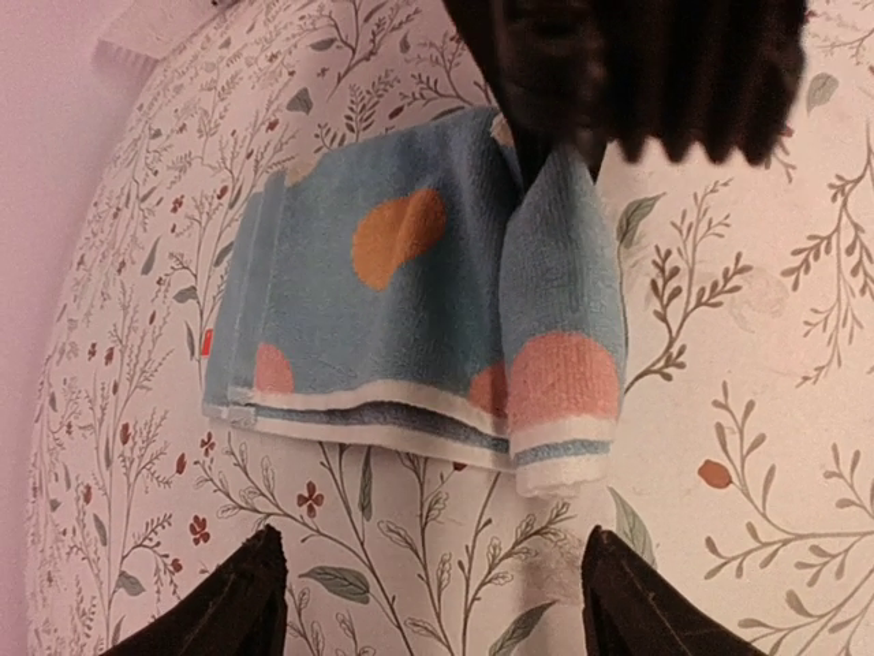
How far are you from the blue towel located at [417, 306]? Measure from the fingertips. Give it in mm.
85 millimetres
